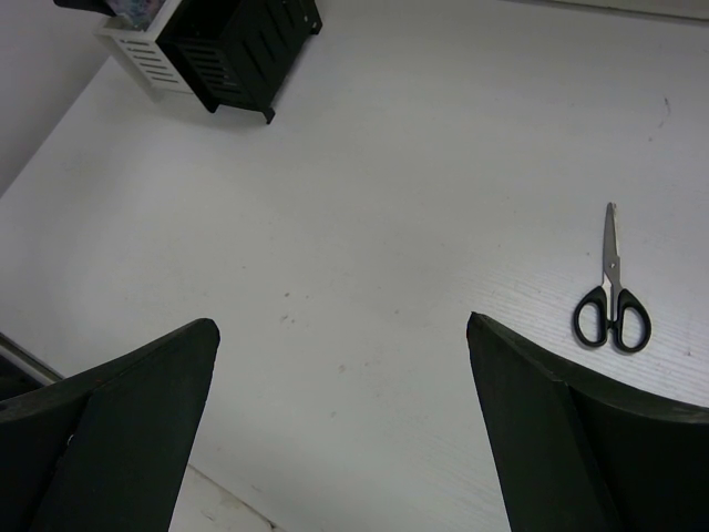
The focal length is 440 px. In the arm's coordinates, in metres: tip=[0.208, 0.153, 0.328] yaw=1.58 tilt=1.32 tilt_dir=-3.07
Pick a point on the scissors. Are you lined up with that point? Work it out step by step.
Scissors: at (609, 298)
Spot straight below the gripper: (425, 420)
Offset right in the image ≈ 0.185 m
Offset up in the image ≈ 0.103 m
Image right, in the arm's axes = (cos(yaw), sin(yaw)) = (cos(1.58), sin(1.58)) = (-0.009, 1.000)
Image up, in the arm's axes = (-sin(yaw), cos(yaw)) = (-1.000, -0.009)
Move = offset right × image right + offset up × image up = 0.185 × (-0.009, 1.000) + 0.103 × (-1.000, -0.009) = (-0.105, 0.184) m
Goal = tip + move = (0.208, 0.153) + (-0.105, 0.184) = (0.103, 0.337) m
Distance to move = √((-0.105)² + 0.184²) = 0.212 m
Lined up (within 0.02 m)? 0.212 ≥ 0.02, so no
